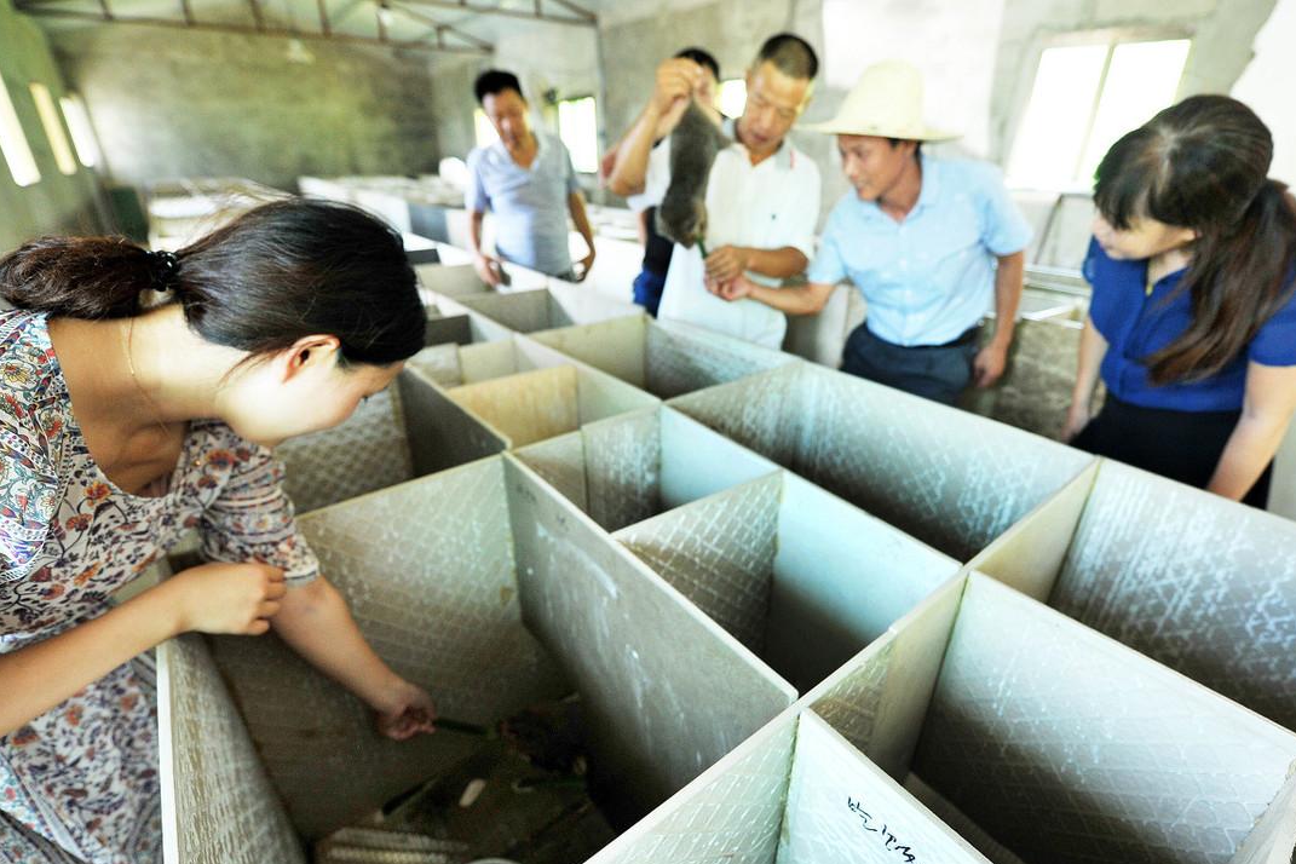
Q: Estimate how far from the lens the straw hat at pixel (885,107) is. Use meters. Leave out the unit.
A: 1.71
Q: Measured from the camera, is the dark trousers at pixel (1168,442) farther than the man wearing straw hat at pixel (910,247)?
A: no
Q: I'm checking: the spot at pixel (1140,523) further than 0.67m from the camera?
A: yes
Q: Hey, which is nearer the camera, the spot at pixel (397,579) or the spot at pixel (1049,389)?
A: spot at pixel (397,579)
